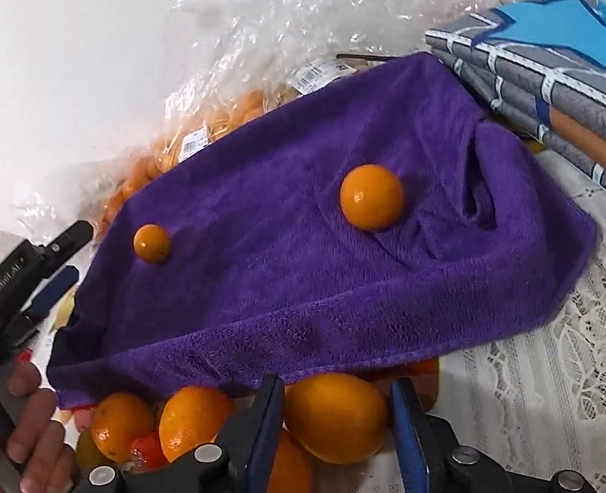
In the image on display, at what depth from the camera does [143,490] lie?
6.3 centimetres

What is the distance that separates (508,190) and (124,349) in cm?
25.8

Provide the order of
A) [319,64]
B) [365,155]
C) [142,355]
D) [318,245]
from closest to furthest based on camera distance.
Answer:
[142,355]
[318,245]
[365,155]
[319,64]

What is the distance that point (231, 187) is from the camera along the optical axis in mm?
296

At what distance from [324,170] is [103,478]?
0.21 metres

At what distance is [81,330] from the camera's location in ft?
0.81

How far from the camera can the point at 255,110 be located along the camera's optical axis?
34.8cm

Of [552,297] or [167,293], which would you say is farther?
[167,293]

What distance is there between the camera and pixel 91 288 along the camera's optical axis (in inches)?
11.09

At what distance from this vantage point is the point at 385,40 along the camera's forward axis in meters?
0.28

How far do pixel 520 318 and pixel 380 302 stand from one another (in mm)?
48

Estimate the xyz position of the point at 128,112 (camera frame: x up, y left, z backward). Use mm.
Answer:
(204, 258, -461)

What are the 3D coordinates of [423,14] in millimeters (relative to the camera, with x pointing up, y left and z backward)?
(228, -106, -278)

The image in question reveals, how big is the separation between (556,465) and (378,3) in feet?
1.27

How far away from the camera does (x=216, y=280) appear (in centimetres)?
22.1

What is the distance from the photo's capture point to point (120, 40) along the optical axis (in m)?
0.38

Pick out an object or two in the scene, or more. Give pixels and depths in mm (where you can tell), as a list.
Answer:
- purple towel (331, 249): 184 mm
- lace tablecloth (592, 394)
- yellow-orange fruit (335, 418): 100 mm

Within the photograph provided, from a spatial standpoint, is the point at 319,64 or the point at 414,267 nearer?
the point at 414,267
